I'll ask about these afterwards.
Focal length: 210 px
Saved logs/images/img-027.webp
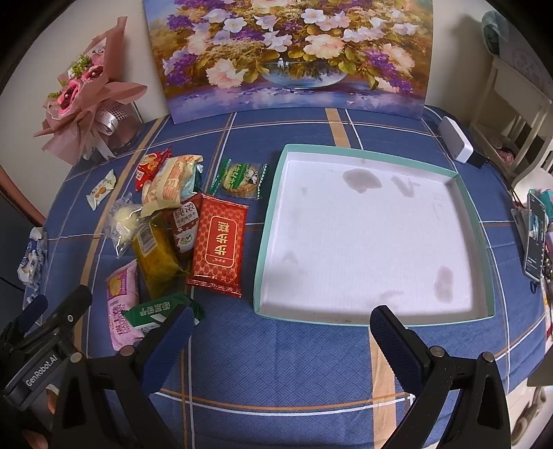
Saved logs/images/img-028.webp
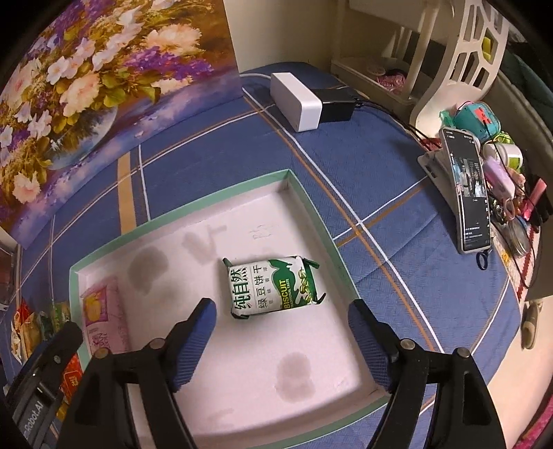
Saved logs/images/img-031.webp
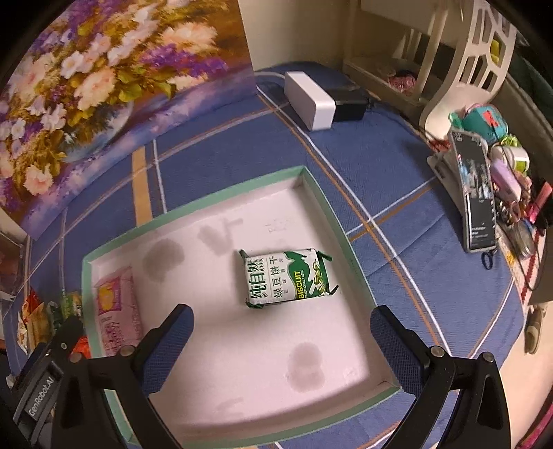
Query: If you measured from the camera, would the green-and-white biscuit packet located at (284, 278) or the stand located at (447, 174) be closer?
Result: The green-and-white biscuit packet.
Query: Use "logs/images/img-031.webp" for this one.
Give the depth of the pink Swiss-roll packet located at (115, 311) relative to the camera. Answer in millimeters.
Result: 153 mm.
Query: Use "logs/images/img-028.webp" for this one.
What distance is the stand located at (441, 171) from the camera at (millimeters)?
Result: 228 mm.
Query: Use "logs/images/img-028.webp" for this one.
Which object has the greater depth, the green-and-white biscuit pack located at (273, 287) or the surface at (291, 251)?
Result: The surface at (291, 251).
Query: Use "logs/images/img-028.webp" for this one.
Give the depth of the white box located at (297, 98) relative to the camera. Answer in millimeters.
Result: 217 mm.
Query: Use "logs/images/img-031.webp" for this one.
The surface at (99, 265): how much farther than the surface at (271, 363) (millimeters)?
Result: 32 mm.
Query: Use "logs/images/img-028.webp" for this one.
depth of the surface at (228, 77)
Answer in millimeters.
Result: 256 mm.
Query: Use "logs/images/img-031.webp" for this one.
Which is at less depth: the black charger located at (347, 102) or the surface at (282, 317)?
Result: The surface at (282, 317).
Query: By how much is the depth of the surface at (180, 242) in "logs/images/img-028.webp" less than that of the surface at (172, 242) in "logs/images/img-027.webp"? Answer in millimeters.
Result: 34 mm.
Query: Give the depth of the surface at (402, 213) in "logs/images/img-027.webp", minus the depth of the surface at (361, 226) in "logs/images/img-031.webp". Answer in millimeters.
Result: 38 mm.
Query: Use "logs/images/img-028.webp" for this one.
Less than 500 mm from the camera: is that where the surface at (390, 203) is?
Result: Yes.
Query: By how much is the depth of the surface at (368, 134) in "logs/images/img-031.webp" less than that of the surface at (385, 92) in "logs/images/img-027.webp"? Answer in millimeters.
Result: 68 mm.
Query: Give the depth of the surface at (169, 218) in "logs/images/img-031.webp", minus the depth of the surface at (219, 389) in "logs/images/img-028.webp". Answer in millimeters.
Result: 46 mm.
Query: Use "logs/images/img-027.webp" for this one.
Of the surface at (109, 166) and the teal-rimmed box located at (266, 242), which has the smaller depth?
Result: The teal-rimmed box located at (266, 242).
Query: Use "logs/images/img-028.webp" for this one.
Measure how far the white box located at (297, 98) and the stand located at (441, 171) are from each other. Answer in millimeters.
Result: 224 mm.
